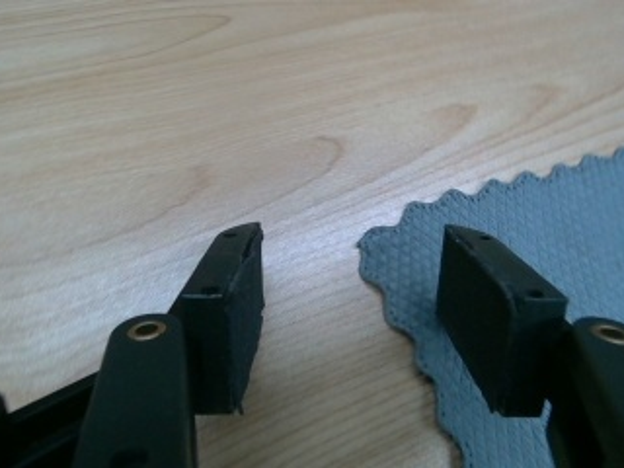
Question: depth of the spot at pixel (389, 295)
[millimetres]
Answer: 114

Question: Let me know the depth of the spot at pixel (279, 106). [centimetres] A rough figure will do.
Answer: 14

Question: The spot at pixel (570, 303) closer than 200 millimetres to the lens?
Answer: Yes.

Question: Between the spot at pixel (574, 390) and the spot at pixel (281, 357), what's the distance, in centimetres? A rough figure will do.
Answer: 6

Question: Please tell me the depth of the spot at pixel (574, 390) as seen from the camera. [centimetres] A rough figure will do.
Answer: 6

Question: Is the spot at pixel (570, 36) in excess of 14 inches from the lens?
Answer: No.

